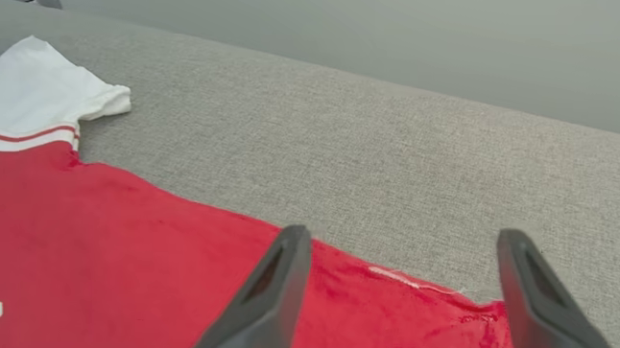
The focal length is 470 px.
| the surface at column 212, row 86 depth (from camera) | 14.7 inches |
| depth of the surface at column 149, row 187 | 11.2 inches |
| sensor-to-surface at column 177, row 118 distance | 13.3 inches |
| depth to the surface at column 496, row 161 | 12.0 inches |
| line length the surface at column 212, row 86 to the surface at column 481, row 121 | 8.1 inches |
